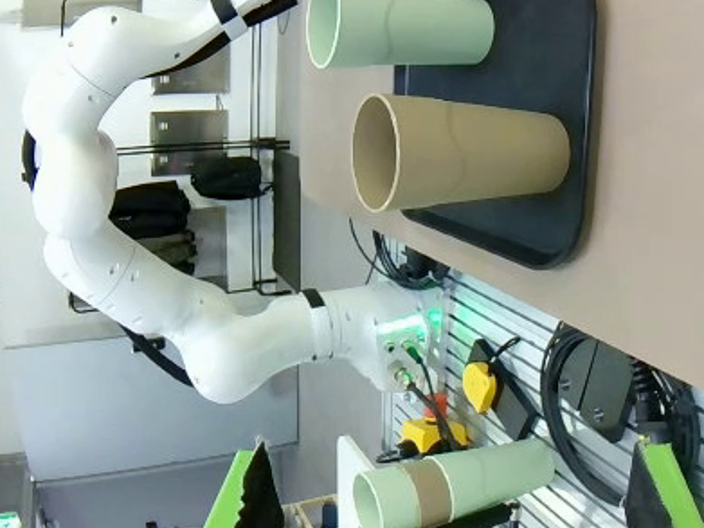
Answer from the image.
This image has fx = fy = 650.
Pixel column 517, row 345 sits 823 millimetres from the camera.
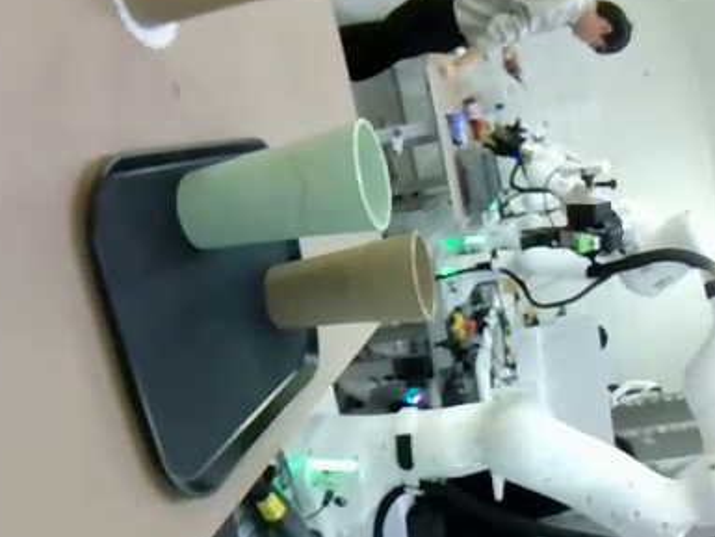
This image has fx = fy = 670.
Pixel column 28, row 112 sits 387 millimetres from the camera.
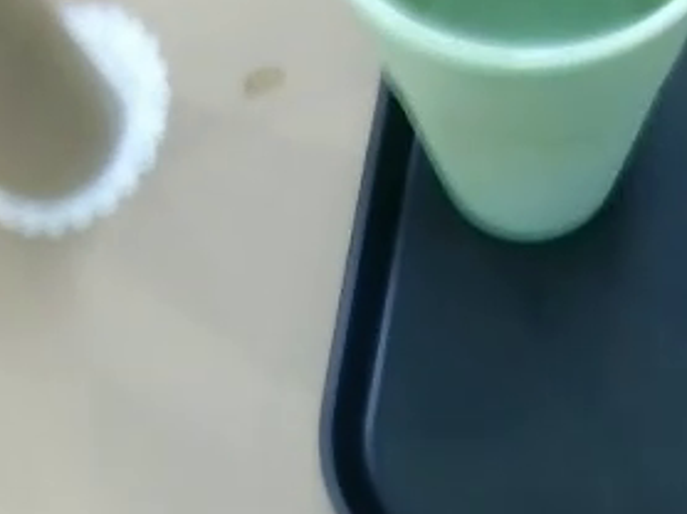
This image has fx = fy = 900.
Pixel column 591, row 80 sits 166 millimetres from the camera.
